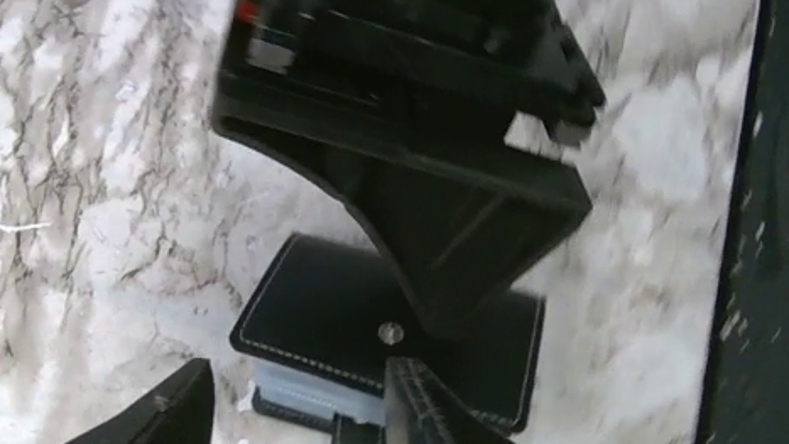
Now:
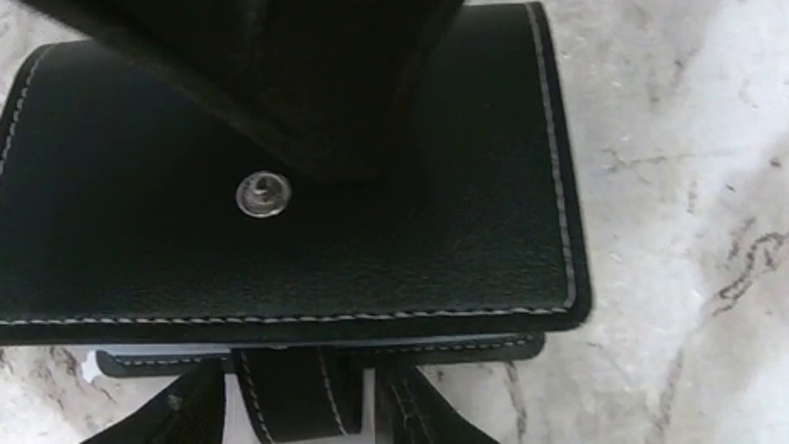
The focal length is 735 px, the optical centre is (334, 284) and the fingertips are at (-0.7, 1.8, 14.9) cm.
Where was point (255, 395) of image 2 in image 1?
[338, 441]
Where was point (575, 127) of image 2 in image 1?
[547, 366]
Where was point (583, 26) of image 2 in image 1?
[565, 316]
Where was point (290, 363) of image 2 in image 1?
[358, 430]
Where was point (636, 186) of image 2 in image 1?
[572, 408]
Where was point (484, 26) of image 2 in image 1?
[511, 300]
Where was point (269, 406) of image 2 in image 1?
out of view
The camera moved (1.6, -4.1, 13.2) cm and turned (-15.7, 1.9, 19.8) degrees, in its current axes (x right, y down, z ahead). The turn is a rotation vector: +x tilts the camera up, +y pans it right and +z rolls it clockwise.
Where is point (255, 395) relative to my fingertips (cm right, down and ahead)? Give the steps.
Same point in image 1: (338, 441)
Lens distortion: small
Without the rotation = (338, 441) rotated by (15.7, -1.9, -19.8) degrees = (332, 235)
Disparity in y = 235 − 395 = -160 px
Pixels from centre = 235 − 284 = -49 px
Depth = (focal length × move down − pixels from centre × move ahead) / disparity = (735 × (-4.1) − (-49) × 13.2) / (-160) = (-3013.5 − (-646.8)) / (-160) = -2366.7 / (-160) = 14.8 cm
Right of the camera = (x − centre x) × depth / focal length = (255 − 334) × 14.8 / 735 = -1.6 cm
Down from the camera = (y − centre y) × depth / focal length = (395 − 284) × 14.8 / 735 = 2.2 cm
Offset = (right, down, depth) − fingertips = (-1.6, 2.2, 14.8) − (-0.7, 1.8, 14.9) = (-0.9, 0.4, -0.1) cm
Is that point where the fingertips would close? yes
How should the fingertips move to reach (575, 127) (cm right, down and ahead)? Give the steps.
Same point in image 1: (547, 366)
Lens distortion: small
Without the rotation = (547, 366) rotated by (15.7, -1.9, -19.8) degrees = (506, 93)
Disparity in x = 506 − 575 = -69 px
Pixels from centre = 506 − 334 = 172 px
Depth = (focal length × move right − pixels from centre × move ahead) / disparity = (735 × 1.6 − 172 × 13.2) / (-69) = (1176 − 2270.4) / (-69) = -1094.4 / (-69) = 15.9 cm
Right of the camera = (x − centre x) × depth / focal length = (575 − 334) × 15.9 / 735 = 5.2 cm
Down from the camera = (y − centre y) × depth / focal length = (127 − 284) × 15.9 / 735 = -3.4 cm
Offset = (right, down, depth) − fingertips = (5.2, -3.4, 15.9) − (-0.7, 1.8, 14.9) = (5.9, -5.2, 1.0) cm
Is that point where the fingertips would close? no
